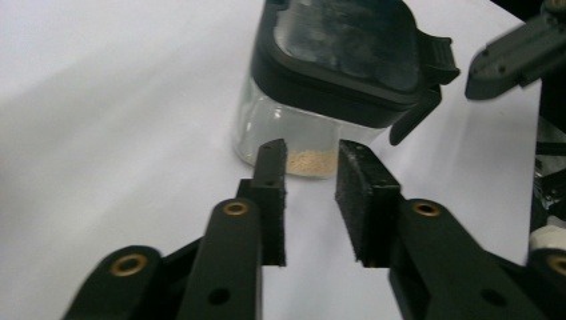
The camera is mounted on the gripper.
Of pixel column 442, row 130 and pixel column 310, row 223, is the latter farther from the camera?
No.
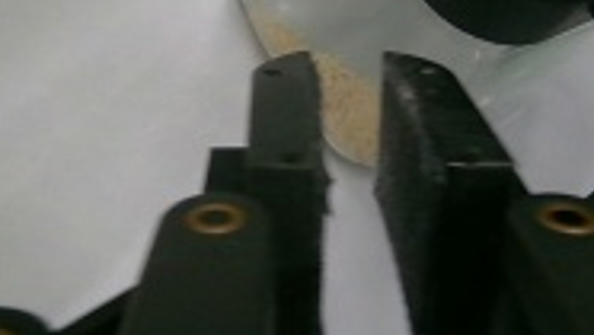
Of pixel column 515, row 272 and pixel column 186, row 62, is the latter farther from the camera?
Yes.
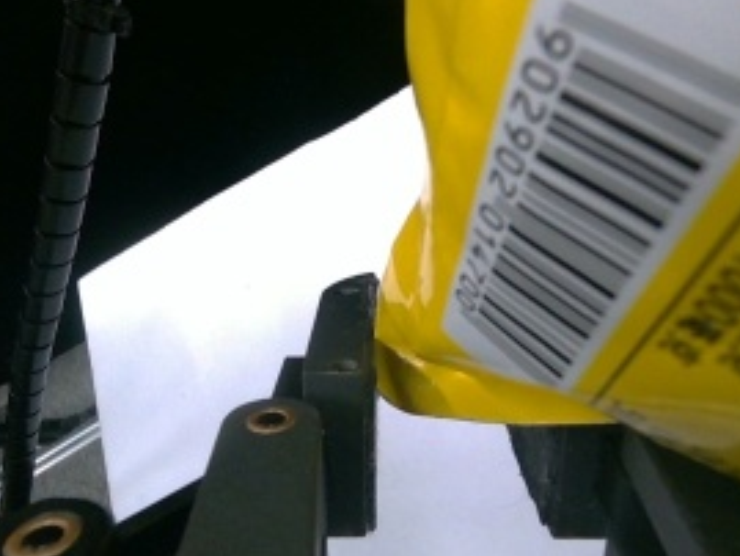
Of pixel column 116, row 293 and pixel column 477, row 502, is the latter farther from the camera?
No.
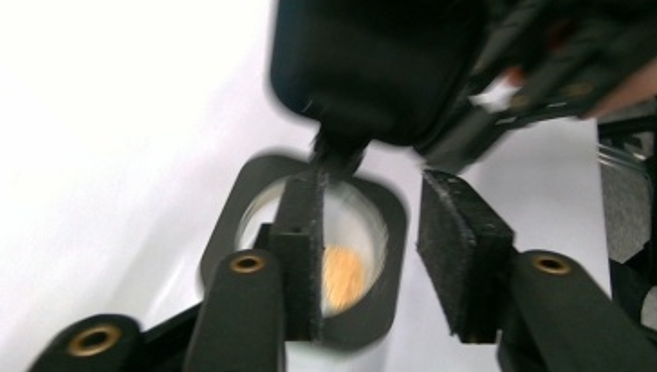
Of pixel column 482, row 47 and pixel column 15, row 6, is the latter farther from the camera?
Yes.
